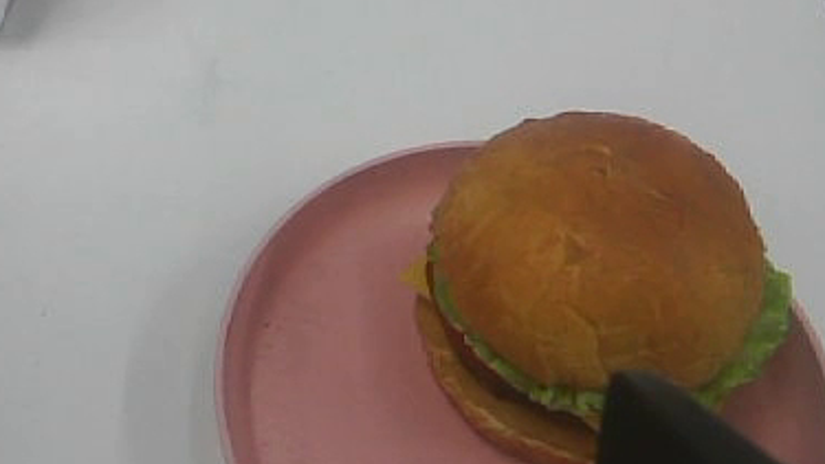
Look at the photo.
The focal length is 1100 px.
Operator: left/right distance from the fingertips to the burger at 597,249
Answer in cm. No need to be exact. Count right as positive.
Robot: 9
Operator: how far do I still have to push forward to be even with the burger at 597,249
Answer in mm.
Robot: 189
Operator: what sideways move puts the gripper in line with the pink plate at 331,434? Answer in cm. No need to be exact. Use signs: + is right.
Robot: 2
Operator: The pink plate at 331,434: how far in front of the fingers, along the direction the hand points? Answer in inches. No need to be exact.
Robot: 9
